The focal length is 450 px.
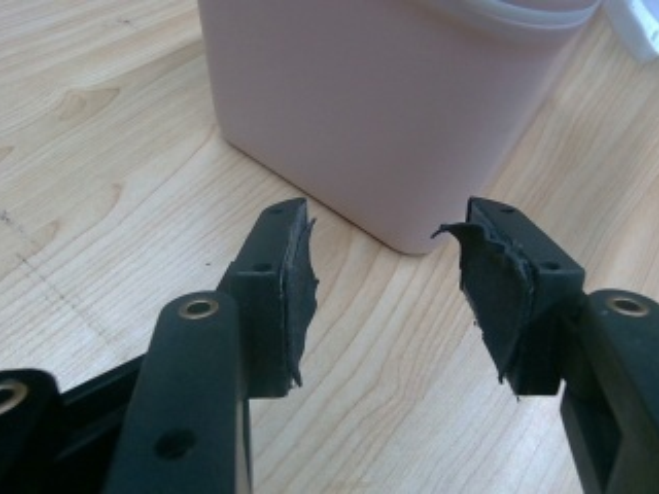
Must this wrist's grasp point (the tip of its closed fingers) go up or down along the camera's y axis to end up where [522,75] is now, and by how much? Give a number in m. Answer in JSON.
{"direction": "up", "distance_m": 0.051}

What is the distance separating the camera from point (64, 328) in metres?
0.191

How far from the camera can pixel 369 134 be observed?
183 millimetres

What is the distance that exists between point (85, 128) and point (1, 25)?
11.4cm

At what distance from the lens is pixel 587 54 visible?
358mm

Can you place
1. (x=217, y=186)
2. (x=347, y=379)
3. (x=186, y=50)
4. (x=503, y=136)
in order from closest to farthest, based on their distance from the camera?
(x=503, y=136) < (x=347, y=379) < (x=217, y=186) < (x=186, y=50)

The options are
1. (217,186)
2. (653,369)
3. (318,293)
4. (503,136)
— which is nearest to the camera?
(653,369)

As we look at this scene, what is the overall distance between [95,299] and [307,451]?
4.39 inches

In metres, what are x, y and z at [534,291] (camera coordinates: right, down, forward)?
(0.037, 0.008, 0.078)

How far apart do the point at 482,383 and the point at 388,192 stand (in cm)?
9.5

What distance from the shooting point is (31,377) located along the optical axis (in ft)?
0.210

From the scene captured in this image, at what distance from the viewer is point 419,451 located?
0.576ft

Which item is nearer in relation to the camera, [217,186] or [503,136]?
[503,136]

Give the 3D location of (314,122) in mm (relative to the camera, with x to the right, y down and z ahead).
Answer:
(-7, -55, 199)

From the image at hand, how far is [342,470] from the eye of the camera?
0.170 m

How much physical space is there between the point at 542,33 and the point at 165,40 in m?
0.261

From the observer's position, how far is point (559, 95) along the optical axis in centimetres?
32.1

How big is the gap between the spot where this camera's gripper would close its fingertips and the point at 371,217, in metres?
0.112

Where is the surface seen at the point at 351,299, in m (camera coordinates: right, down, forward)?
(0.010, 0.025, 0.210)

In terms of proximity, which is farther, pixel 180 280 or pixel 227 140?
pixel 227 140

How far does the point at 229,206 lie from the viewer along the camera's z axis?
233 millimetres

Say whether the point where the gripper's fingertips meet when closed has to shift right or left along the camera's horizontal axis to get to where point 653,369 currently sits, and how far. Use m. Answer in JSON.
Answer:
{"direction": "right", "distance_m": 0.032}

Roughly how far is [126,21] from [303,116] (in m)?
0.196

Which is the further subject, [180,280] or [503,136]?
[180,280]

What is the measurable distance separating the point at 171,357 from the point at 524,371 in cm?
6.3

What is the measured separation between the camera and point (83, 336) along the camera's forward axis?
190mm

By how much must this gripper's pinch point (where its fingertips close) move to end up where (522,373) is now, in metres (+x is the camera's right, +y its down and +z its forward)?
(0.025, 0.029, -0.024)
